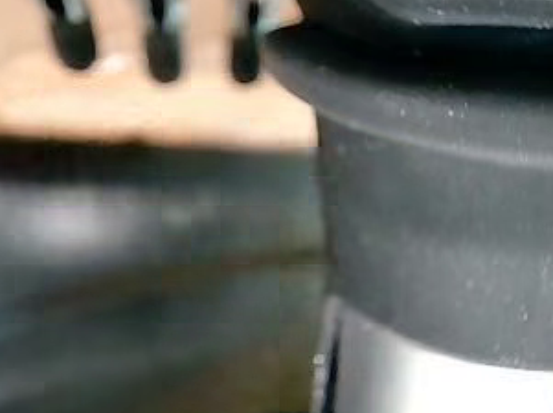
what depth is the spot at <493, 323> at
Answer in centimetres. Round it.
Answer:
Approx. 8 cm
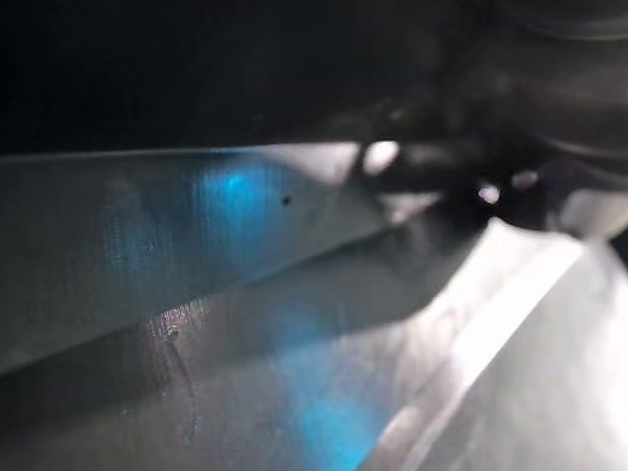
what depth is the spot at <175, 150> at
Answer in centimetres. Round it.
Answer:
Approx. 6 cm
